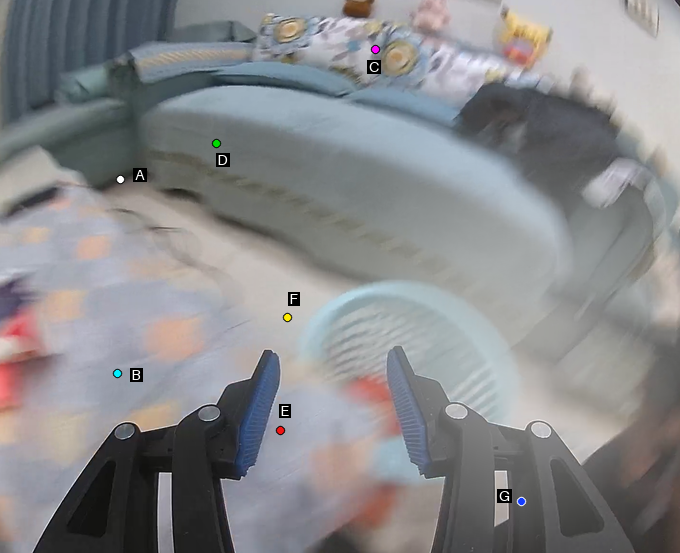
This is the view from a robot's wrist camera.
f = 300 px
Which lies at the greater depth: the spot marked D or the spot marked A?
The spot marked A
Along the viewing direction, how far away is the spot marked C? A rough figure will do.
962 mm
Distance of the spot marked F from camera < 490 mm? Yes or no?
No
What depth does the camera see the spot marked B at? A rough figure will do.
170 mm
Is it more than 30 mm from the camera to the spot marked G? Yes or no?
Yes
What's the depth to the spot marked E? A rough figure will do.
175 mm
